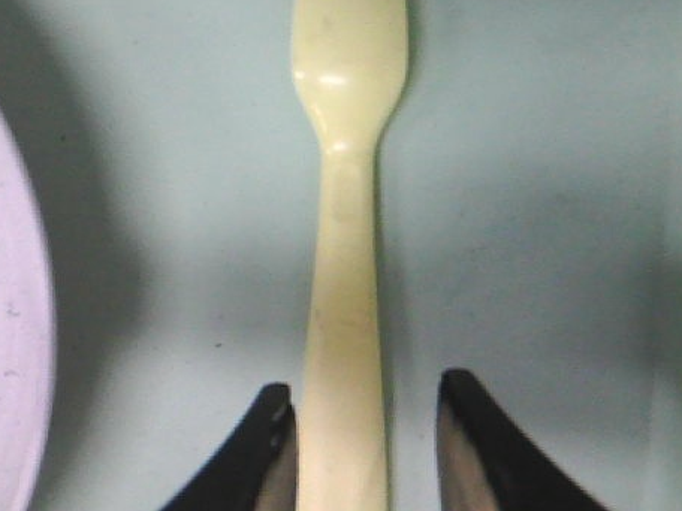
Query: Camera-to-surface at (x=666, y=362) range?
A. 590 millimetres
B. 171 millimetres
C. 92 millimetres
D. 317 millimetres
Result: B.
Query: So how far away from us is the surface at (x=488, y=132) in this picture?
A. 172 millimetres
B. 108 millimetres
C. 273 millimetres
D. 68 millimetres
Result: A.
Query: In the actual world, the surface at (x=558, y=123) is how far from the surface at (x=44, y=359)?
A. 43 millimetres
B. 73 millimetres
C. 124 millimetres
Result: C.
